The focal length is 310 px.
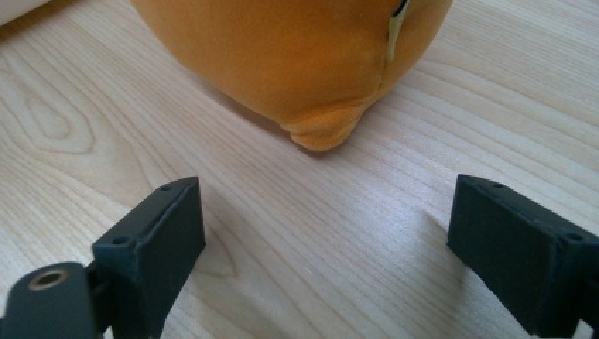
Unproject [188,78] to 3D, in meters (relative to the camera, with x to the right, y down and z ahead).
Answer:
(-0.050, -0.041, 0.139)

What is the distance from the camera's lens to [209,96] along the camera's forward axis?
134 mm

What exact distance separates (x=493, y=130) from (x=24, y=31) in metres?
0.226

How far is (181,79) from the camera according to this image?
13.8 centimetres

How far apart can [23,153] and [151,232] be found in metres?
0.100

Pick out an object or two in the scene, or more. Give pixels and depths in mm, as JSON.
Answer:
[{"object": "plush", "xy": [297, 57], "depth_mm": 78}]

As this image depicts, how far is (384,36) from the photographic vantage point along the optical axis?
0.076m

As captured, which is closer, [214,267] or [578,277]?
[578,277]

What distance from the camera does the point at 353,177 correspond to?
0.115m

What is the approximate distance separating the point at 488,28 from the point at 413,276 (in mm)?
133

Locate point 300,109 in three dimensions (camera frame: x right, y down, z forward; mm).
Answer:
(0, -18, 94)

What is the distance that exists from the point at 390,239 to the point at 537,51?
0.406 ft

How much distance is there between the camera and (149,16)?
0.287 ft

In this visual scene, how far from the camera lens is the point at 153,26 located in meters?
0.091

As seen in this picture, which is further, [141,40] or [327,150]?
[141,40]

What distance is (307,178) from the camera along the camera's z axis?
11.5cm

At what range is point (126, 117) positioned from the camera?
0.421ft

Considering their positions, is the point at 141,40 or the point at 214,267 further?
the point at 141,40
